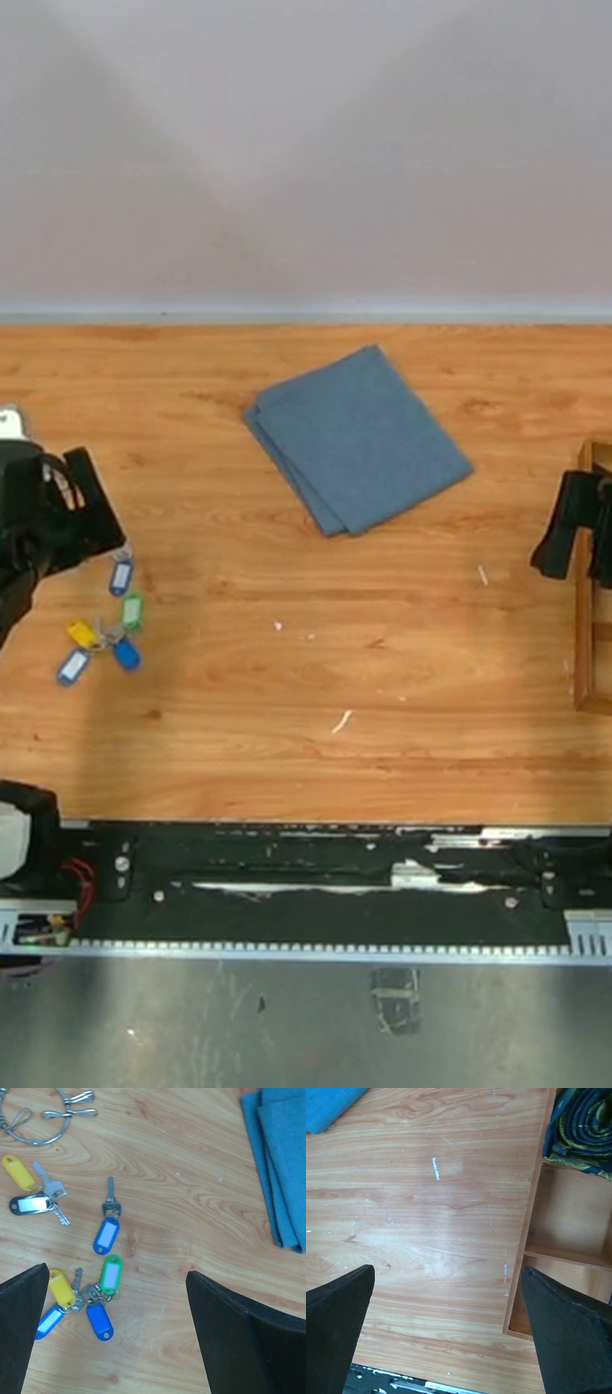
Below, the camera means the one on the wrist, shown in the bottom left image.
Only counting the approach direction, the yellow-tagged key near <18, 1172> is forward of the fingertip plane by 163 mm.
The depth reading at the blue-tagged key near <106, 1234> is 311 mm.
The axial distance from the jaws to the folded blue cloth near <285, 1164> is 234 mm.
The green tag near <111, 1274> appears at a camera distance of 309 mm.
